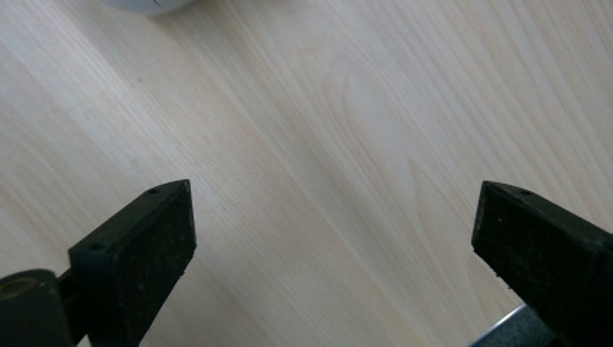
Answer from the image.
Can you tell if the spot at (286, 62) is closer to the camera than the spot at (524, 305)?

yes

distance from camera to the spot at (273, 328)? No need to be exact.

Depth: 0.22 m.

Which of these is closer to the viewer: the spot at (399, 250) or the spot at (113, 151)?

The nearer one is the spot at (113, 151).

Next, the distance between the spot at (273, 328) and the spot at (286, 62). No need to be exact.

Looks like 0.18 m.

